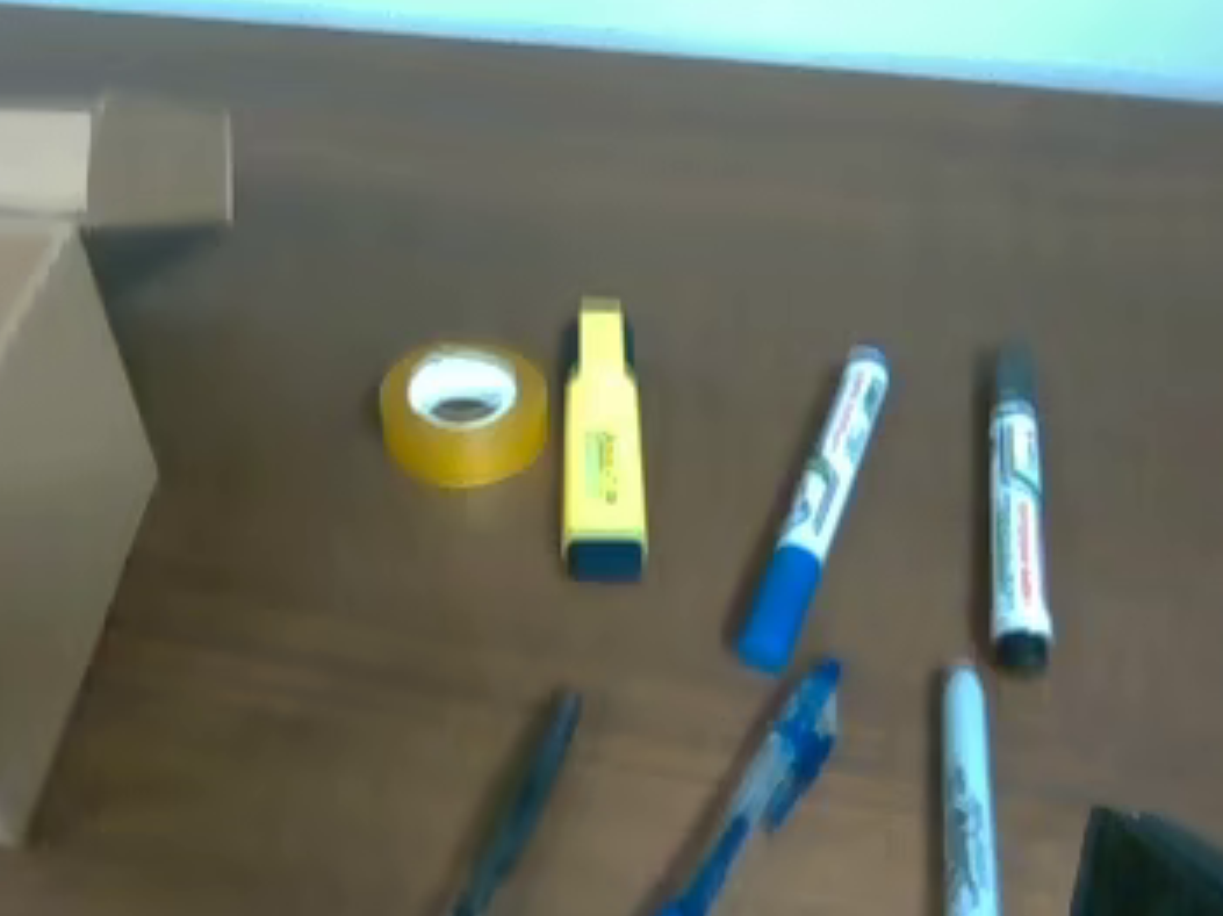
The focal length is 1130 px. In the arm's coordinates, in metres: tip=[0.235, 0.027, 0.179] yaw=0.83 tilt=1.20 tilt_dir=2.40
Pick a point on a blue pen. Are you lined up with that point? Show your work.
Blue pen: pixel (803, 736)
Spot straight below the gripper: below the image
Error right in the image ≈ 0.071 m
Error up in the image ≈ 0.115 m
Image right, in the arm's axes = (cos(yaw), sin(yaw)) = (cos(0.83), sin(0.83)) = (0.675, 0.738)
Image up, in the arm's axes = (-sin(yaw), cos(yaw)) = (-0.738, 0.675)
Move = error right * image right + error up * image up = 0.071 * (0.675, 0.738) + 0.115 * (-0.738, 0.675) = (-0.037, 0.130) m
New position = tip + move = (0.235, 0.027) + (-0.037, 0.130) = (0.198, 0.157) m
Length of the move = sqrt((-0.037)^2 + 0.130^2) = 0.135 m
Lined up (within 0.02 m)? 0.135 >= 0.02, so no
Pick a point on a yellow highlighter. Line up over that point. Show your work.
Yellow highlighter: pixel (601, 541)
Spot straight below the gripper: below the image
Error right in the image ≈ 0.019 m
Error up in the image ≈ 0.178 m
Image right, in the arm's axes = (cos(yaw), sin(yaw)) = (cos(0.83), sin(0.83)) = (0.675, 0.738)
Image up, in the arm's axes = (-sin(yaw), cos(yaw)) = (-0.738, 0.675)
Move = error right * image right + error up * image up = 0.019 * (0.675, 0.738) + 0.178 * (-0.738, 0.675) = (-0.119, 0.134) m
New position = tip + move = (0.235, 0.027) + (-0.119, 0.134) = (0.116, 0.161) m
Length of the move = sqrt((-0.119)^2 + 0.134^2) = 0.179 m
Lined up before the move (within 0.02 m)? 0.179 >= 0.02, so no
